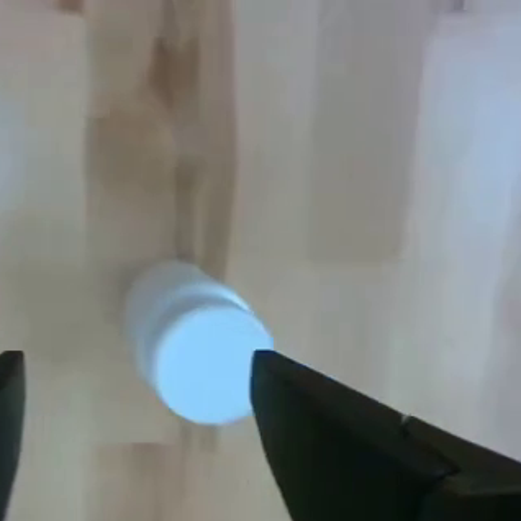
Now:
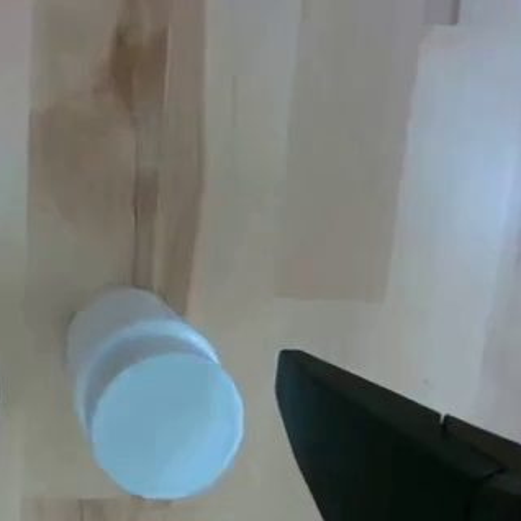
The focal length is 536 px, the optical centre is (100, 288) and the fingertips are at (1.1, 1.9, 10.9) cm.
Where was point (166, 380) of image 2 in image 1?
[212, 334]
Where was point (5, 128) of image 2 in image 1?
[65, 132]
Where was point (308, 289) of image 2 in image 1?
[332, 254]
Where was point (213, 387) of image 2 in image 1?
[252, 340]
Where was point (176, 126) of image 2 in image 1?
[210, 121]
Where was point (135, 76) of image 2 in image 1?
[172, 79]
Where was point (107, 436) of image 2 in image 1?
[167, 382]
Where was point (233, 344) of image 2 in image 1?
[268, 303]
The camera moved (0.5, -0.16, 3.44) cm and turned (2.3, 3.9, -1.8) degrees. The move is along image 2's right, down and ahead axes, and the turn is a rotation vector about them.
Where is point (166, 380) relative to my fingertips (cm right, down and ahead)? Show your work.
In image 1: (212, 334)
Lens distortion: small
Corrected for the turn = (212, 334) rotated by (-2.3, -3.9, 1.8) degrees = (173, 358)
Parallax in y = 358 - 380 = -22 px
Pixels from centre = 358 - 288 = 70 px
Depth = (focal length * move down - pixels from centre * move ahead) / parallax = (536 * (-0.16) - 70 * 3.44) / (-22) = (-85.76 - 240.8) / (-22) = -326.56 / (-22) = 14.8 cm
Right of the camera = (x - centre x) * depth / focal length = (166 - 100) * 14.8 / 536 = 1.8 cm
Down from the camera = (y - centre y) * depth / focal length = (380 - 288) * 14.8 / 536 = 2.5 cm
Offset = (right, down, depth) - fingertips = (1.8, 2.5, 14.8) - (1.1, 1.9, 10.9) = (0.7, 0.6, 3.9) cm
Would the fingertips close on that exact spot? no
